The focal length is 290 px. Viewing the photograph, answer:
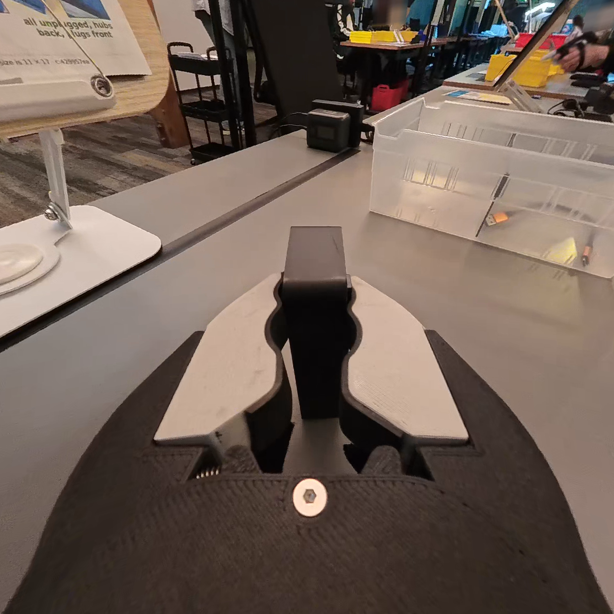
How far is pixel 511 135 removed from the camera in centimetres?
38.8

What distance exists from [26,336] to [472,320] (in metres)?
0.347

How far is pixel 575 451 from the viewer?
0.164m

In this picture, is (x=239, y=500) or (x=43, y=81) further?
(x=43, y=81)

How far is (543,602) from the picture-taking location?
0.039m

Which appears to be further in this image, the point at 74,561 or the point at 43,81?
the point at 43,81

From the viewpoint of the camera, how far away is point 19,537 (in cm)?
14.0

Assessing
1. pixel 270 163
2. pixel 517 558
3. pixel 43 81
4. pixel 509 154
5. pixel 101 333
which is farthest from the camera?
pixel 270 163

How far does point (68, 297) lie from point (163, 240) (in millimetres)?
106

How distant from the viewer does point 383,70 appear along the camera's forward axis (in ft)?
12.569

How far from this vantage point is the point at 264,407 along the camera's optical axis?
7.1cm

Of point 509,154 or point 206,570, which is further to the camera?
point 509,154

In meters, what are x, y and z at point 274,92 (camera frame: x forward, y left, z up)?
(0.723, 0.080, 0.554)

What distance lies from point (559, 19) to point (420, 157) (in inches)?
31.04

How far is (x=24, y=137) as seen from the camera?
2.795 meters

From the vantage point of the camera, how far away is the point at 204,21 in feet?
7.624

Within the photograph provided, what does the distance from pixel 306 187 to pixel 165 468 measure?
1.383 ft

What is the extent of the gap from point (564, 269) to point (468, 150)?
163 mm

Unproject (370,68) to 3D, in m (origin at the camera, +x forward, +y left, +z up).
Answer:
(3.520, -0.830, 3.043)

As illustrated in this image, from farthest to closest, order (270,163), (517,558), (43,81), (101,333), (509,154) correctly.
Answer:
(270,163), (509,154), (101,333), (43,81), (517,558)

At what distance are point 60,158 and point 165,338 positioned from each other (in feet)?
0.566

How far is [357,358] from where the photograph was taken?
3.27 inches

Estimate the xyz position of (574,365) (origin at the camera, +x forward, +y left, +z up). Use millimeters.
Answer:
(206, -200, -43)
